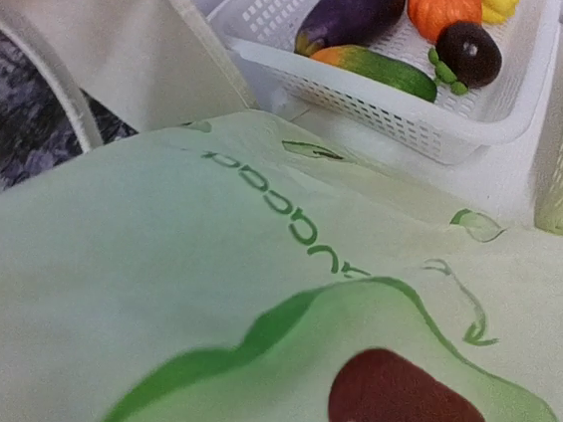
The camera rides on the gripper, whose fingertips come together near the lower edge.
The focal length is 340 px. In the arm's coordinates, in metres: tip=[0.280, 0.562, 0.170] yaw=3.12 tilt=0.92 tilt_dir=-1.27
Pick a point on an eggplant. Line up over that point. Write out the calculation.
Eggplant: at (349, 17)
Spot straight below the gripper: (322, 381)
Error right in the image ≈ 0.079 m
Error up in the image ≈ 0.305 m
Image right, in the arm's axes = (cos(yaw), sin(yaw)) = (cos(3.12), sin(3.12)) = (-1.000, 0.022)
Image up, in the arm's axes = (-sin(yaw), cos(yaw)) = (-0.022, -1.000)
Move = error right × image right + error up × image up = 0.079 × (-1.000, 0.022) + 0.305 × (-0.022, -1.000) = (-0.086, -0.303) m
Goal = tip + move = (0.280, 0.562) + (-0.086, -0.303) = (0.194, 0.259) m
Length of the move = √((-0.086)² + (-0.303)²) = 0.315 m
Already lined up (within 0.02 m)? 0.315 ≥ 0.02, so no
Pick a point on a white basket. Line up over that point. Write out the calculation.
White basket: at (394, 105)
Spot straight below the gripper: (322, 381)
Error right in the image ≈ 0.077 m
Error up in the image ≈ 0.148 m
Image right, in the arm's axes = (cos(yaw), sin(yaw)) = (cos(3.12), sin(3.12)) = (-1.000, 0.022)
Image up, in the arm's axes = (-sin(yaw), cos(yaw)) = (-0.022, -1.000)
Move = error right × image right + error up × image up = 0.077 × (-1.000, 0.022) + 0.148 × (-0.022, -1.000) = (-0.080, -0.146) m
Goal = tip + move = (0.280, 0.562) + (-0.080, -0.146) = (0.200, 0.416) m
Length of the move = √((-0.080)² + (-0.146)²) = 0.166 m
Already lined up (within 0.02 m)? 0.166 ≥ 0.02, so no
